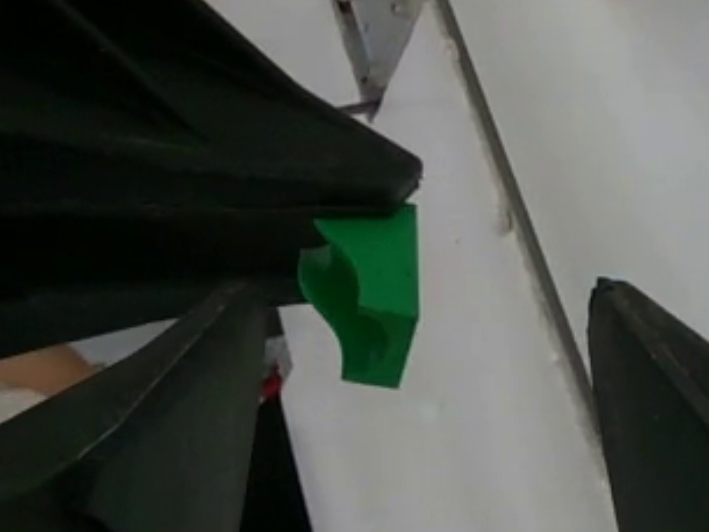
1. Where along the depth axis is point (570,184), counting from the camera? Give it in meters. Round it.
0.36
2. Point (145,224) or point (514,530): which one is farther away from the camera?
point (514,530)
3. Can you tell me whether point (626,233) or point (461,156) is closer to the camera?
point (626,233)
4. What's the distance from my viewpoint to point (563,149)? Give it in meters. Round it.
0.36
5. Depth to point (603,242), please. Give it in meters. Round it.
0.35
6. Next, the distance between point (603,242) and point (514,530). Give it in meters. Round it.
0.18
